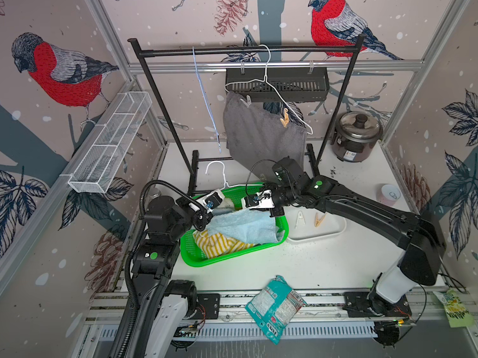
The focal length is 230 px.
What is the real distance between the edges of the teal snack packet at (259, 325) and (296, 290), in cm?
14.8
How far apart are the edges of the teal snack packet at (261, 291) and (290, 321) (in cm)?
11.8
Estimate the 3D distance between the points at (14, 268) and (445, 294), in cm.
117.7
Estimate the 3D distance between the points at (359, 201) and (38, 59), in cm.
88.3
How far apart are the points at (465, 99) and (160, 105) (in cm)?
98.4
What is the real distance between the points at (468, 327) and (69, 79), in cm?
143.4
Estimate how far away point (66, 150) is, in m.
0.702
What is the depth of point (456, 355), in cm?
68.2
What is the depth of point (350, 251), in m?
0.872
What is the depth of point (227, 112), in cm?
89.2
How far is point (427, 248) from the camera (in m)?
0.424
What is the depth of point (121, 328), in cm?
42.6
